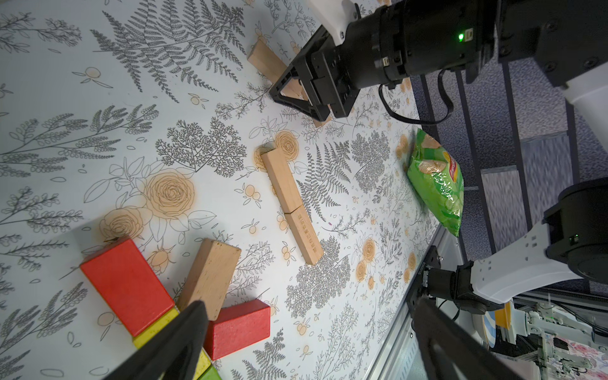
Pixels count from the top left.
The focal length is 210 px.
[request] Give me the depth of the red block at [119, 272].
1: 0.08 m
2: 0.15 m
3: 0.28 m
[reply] 2
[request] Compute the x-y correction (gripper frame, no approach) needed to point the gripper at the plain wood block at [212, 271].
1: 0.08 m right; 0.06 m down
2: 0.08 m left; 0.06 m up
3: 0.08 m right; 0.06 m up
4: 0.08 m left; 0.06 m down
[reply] 4
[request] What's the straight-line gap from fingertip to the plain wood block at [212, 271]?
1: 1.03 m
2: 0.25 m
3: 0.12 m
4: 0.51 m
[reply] 3
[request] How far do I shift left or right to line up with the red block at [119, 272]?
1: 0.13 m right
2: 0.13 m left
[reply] 2
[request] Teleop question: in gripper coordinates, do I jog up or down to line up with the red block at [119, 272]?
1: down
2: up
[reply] 1
